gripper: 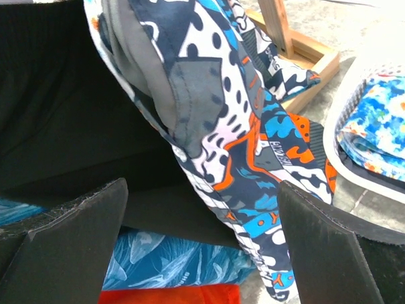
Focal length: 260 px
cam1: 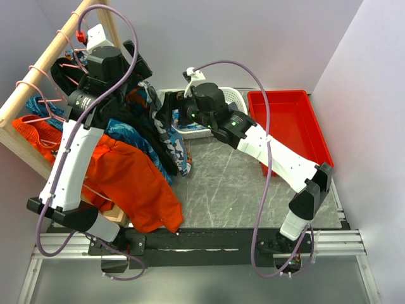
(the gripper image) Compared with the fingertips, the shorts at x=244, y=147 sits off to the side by 3.8 cm right.
